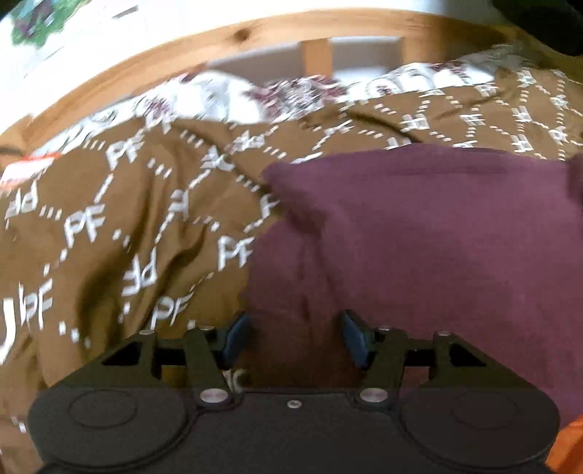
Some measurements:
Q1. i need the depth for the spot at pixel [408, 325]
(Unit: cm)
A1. around 16.0 cm

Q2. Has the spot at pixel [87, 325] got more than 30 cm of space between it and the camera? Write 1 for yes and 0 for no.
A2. 0

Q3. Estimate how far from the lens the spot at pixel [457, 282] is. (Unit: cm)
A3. around 17.5 cm

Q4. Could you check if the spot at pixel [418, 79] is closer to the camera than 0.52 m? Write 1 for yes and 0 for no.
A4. 1

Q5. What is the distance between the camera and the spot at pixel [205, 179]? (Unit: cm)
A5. around 23.1 cm

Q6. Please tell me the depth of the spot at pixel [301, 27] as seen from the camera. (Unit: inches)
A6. around 11.9 in

